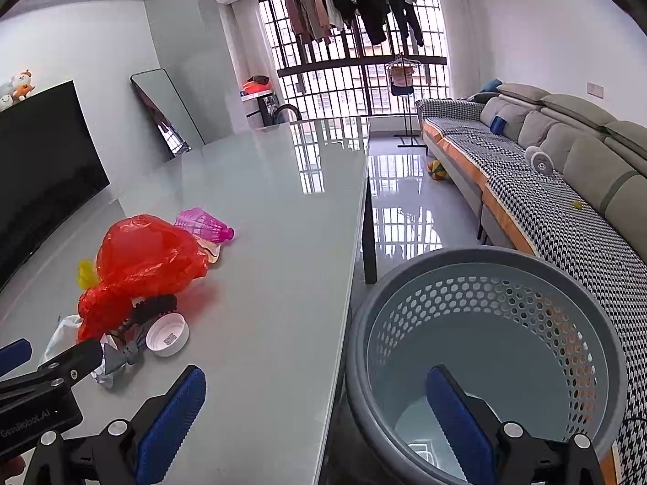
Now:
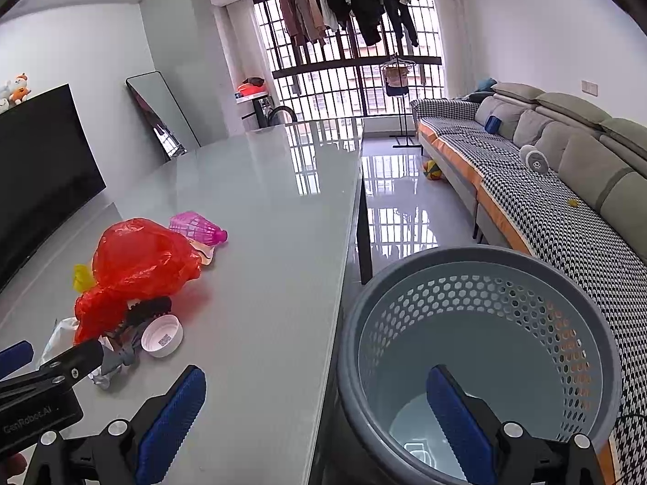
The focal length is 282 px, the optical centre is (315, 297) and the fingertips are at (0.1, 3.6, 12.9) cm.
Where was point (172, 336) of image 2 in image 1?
[178, 334]
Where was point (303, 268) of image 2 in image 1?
[311, 266]
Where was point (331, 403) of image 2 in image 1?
[337, 402]
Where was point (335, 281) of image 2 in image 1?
[344, 280]
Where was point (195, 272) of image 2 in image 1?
[202, 270]
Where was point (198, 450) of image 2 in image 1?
[199, 449]
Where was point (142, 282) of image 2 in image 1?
[147, 279]
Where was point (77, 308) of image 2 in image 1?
[80, 305]
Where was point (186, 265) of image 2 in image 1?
[193, 263]
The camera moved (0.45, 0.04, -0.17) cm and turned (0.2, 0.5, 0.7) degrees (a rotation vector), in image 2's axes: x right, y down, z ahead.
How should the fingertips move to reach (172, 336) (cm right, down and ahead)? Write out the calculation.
Match in image 1: (178, 334)
Lens distortion: too large to triangulate
Depth: about 20.6 cm
Right of the camera: about -11.6 cm
Down from the camera: about 3.1 cm
Offset = (right, down, depth) - fingertips = (-11.6, 3.1, 20.6) - (0.1, 3.6, 12.9) = (-11.7, -0.5, 7.7) cm
Between the fingers? no
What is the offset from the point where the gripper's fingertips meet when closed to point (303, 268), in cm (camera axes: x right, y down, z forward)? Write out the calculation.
Match in image 1: (311, 266)
Lens distortion: small
Without the rotation = (311, 266) rotated by (-0.2, -0.5, -0.7) degrees = (308, 267)
Shift in x = 308 - 303 = 5 px, too small to triangulate
Depth: about 25.4 cm
Right of the camera = (x - centre x) * depth / focal length = (303 - 315) * 25.4 / 282 = -1.1 cm
Down from the camera = (y - centre y) * depth / focal length = (268 - 297) * 25.4 / 282 = -2.6 cm
Offset = (right, down, depth) - fingertips = (-1.1, -2.6, 25.4) - (0.1, 3.6, 12.9) = (-1.2, -6.2, 12.5) cm
Between the fingers? no
